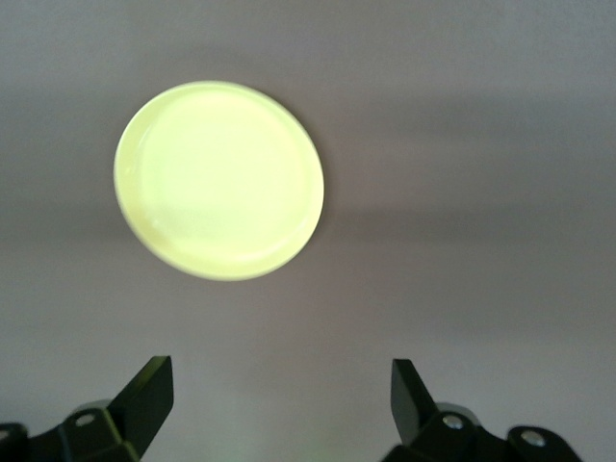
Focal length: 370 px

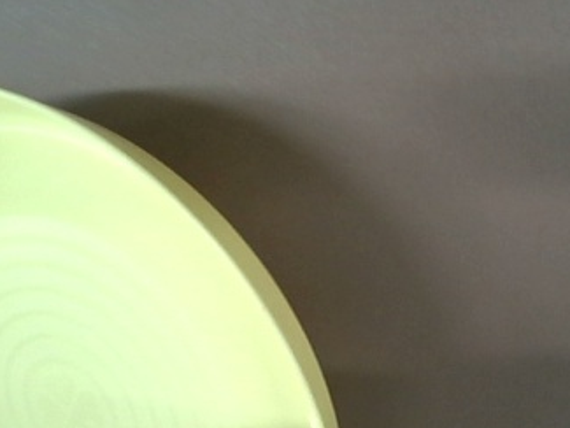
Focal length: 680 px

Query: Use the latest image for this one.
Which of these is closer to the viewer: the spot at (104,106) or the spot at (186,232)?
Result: The spot at (186,232)
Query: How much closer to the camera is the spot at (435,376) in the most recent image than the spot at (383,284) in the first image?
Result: 0.19 m
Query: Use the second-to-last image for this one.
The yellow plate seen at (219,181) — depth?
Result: 0.34 m
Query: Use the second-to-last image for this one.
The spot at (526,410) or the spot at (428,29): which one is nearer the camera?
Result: The spot at (428,29)
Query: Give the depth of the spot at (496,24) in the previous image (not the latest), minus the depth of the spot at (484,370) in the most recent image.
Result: 0.09 m
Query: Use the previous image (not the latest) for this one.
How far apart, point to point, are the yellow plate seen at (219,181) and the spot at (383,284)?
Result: 0.20 m
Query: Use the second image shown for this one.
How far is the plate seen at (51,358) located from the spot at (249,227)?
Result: 0.07 m
